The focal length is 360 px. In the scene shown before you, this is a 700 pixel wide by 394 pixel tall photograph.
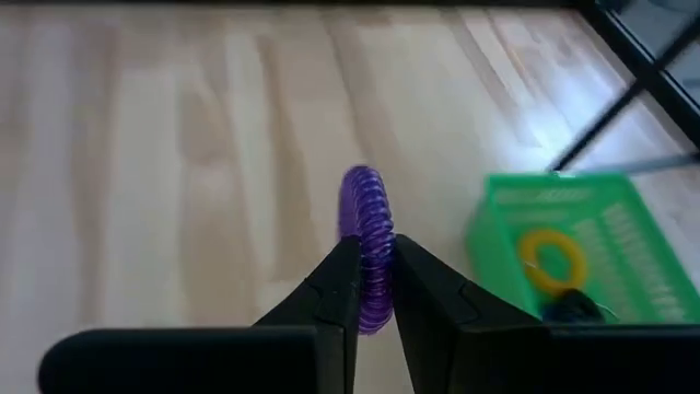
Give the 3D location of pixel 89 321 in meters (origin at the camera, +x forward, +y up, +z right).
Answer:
(0.196, -0.069, -0.144)

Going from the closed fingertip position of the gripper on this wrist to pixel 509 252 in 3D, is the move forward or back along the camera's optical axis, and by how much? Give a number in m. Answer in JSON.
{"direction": "forward", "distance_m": 0.088}

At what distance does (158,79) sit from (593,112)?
1.362ft

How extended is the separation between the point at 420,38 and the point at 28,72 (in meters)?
0.35

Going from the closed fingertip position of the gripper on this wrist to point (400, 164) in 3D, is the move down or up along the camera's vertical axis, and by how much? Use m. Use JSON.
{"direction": "up", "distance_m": 0.045}

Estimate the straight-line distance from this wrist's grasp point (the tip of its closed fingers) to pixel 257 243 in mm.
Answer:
144

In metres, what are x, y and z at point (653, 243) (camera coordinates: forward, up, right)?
(0.223, -0.029, 0.194)

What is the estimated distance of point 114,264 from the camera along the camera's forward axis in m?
0.21

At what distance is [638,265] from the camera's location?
23.0cm

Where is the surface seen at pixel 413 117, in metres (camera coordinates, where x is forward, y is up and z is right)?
(0.317, 0.071, 0.058)

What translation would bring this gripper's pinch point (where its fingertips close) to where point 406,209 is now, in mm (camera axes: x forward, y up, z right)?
(158, 9, 33)

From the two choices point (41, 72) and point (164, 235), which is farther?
point (41, 72)

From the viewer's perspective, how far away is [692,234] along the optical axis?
0.986 feet

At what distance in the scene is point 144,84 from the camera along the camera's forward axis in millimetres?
286

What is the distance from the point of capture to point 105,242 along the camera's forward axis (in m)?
0.22

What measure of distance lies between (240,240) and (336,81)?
172 mm

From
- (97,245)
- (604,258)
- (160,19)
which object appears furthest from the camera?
(160,19)

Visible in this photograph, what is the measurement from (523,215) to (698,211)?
0.636 feet

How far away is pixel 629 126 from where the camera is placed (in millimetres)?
361

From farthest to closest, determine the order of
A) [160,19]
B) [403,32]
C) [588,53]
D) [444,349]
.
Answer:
[588,53]
[403,32]
[160,19]
[444,349]

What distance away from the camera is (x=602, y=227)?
25.3 cm

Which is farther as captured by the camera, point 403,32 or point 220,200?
point 403,32

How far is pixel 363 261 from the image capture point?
96mm

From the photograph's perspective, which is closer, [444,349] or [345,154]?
[444,349]

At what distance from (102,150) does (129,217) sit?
6.0cm

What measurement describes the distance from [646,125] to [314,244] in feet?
1.22

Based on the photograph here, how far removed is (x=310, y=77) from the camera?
322 mm
